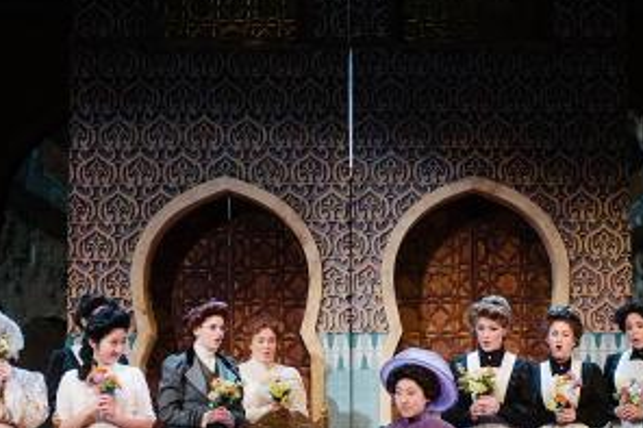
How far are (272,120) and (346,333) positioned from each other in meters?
1.51

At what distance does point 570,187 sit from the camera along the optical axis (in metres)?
9.68

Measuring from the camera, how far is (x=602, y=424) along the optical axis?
815 centimetres

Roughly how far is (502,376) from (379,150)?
2248 millimetres

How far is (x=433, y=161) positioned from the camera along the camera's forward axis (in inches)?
382

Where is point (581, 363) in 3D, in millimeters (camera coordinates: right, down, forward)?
(1482, 856, 8221)

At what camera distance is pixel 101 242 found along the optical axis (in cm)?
958

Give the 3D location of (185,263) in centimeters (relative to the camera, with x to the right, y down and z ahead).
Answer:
(-93, 34, 1000)

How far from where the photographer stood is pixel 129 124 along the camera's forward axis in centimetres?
971

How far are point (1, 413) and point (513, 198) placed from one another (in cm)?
406

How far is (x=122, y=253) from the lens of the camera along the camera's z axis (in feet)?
31.4

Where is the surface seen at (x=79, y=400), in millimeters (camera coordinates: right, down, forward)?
(-1174, 908, 7111)

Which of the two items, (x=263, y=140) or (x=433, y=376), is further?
(x=263, y=140)

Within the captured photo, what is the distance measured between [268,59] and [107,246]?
1.64 meters

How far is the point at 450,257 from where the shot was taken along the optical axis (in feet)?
32.9

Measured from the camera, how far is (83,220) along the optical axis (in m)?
9.61

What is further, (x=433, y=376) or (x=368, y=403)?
(x=368, y=403)

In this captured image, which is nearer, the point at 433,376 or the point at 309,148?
the point at 433,376

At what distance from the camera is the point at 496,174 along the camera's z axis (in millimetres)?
9693

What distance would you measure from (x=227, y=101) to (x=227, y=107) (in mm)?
45

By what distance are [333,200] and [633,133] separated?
24.1 ft
